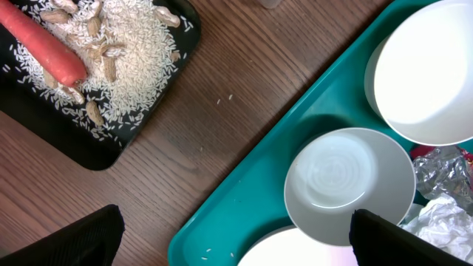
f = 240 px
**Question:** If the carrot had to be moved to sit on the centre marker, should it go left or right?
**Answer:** Right

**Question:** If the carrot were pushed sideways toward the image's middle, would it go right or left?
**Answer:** Right

